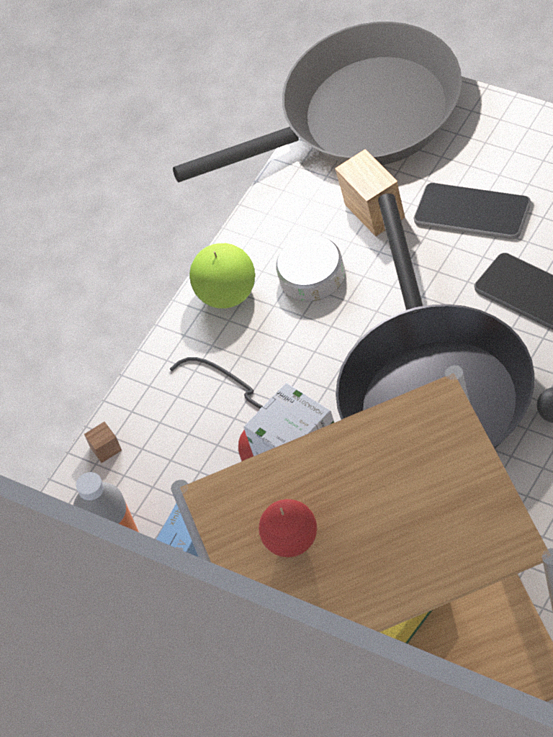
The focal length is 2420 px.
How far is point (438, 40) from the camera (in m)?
3.220
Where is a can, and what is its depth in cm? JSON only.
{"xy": [310, 268], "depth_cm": 304.7}
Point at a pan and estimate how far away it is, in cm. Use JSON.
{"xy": [435, 347], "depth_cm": 297.8}
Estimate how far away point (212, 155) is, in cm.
314.8
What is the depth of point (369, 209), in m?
3.059
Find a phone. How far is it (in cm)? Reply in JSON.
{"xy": [472, 210], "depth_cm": 308.7}
